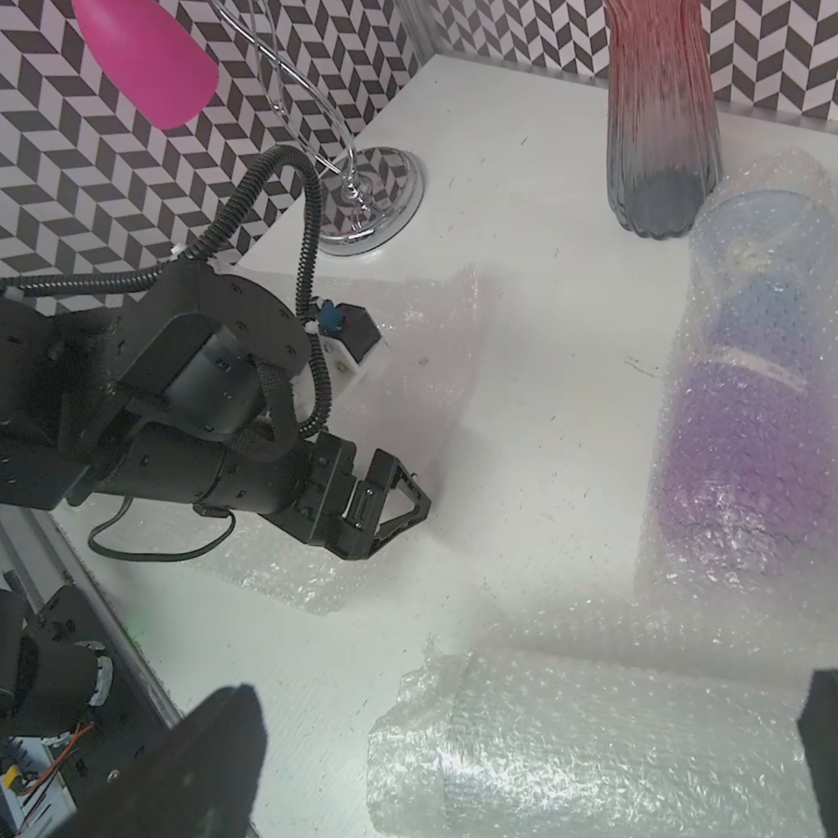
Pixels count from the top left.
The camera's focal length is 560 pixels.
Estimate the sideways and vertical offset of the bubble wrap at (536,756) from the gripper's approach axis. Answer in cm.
2.6 cm to the right, 17.6 cm down.
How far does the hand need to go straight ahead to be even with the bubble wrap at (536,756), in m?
0.102 m.
